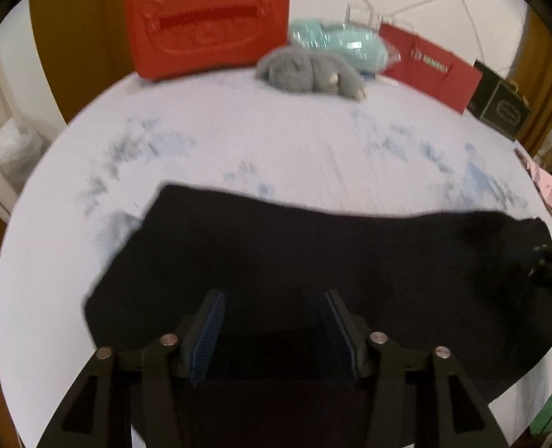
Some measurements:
**Question:** Range to the point at x=246, y=242? [inches] No need to be exact.
**Answer:** 6 inches

**Question:** Is the point at x=199, y=210 or is the point at x=372, y=308 the farther one from the camera?
**Answer:** the point at x=199, y=210

**Question:** nearer the camera? the point at x=400, y=181 or the point at x=214, y=287
**Answer:** the point at x=214, y=287

